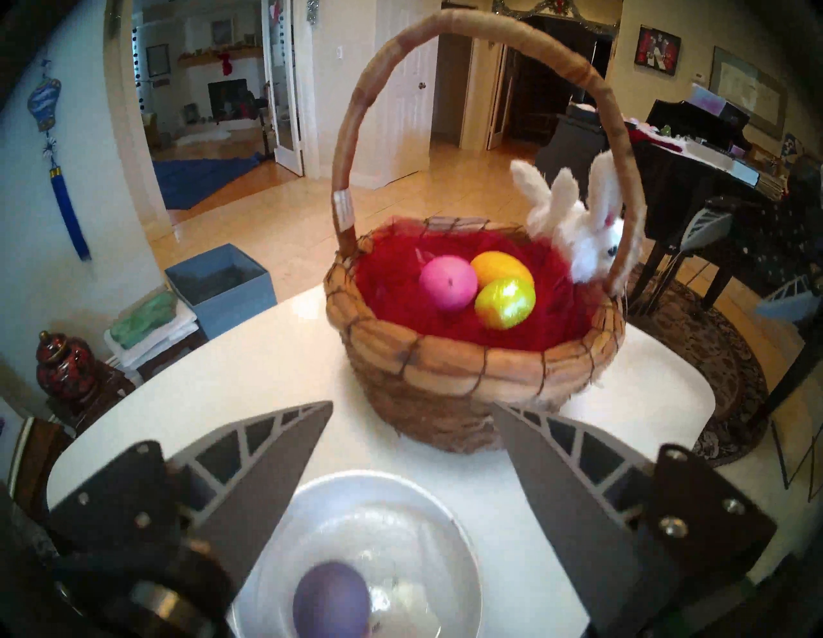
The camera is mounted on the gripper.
(1) Give me the width of the pink egg at (447, 277), please. [millimeters]
Solution: 35 millimetres
(2) Tell me which of the pink egg at (447, 277) and the purple egg at (332, 603) sits nearer to the lens.
Solution: The purple egg
(3) Estimate depth: the white bowl. [millimeters]
Solution: 204 millimetres
